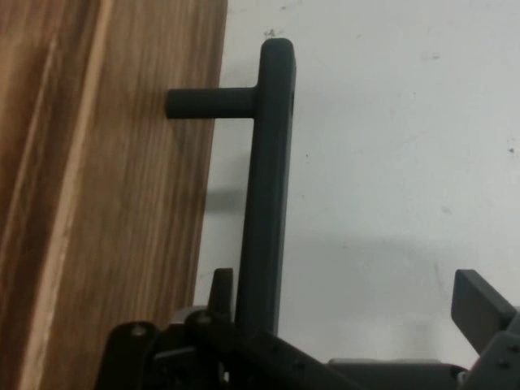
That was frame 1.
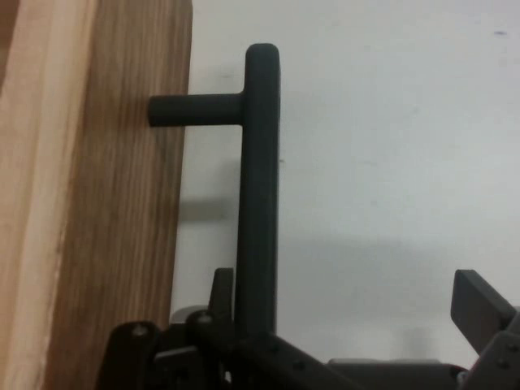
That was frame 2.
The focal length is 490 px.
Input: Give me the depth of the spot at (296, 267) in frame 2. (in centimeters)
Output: 25.0 centimetres.
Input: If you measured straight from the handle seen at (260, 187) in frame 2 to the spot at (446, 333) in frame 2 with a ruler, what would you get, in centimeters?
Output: 12.0 centimetres.
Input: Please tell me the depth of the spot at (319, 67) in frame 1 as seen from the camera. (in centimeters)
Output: 29.2 centimetres.
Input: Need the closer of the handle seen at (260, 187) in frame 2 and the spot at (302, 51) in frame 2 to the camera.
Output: The handle seen at (260, 187) in frame 2.
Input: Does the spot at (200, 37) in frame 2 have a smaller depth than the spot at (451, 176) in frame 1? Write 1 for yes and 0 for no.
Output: 0
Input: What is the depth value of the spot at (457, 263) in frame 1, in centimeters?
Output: 23.9 centimetres.
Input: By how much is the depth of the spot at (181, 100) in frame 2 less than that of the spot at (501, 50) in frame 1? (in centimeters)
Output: 6.6 centimetres.
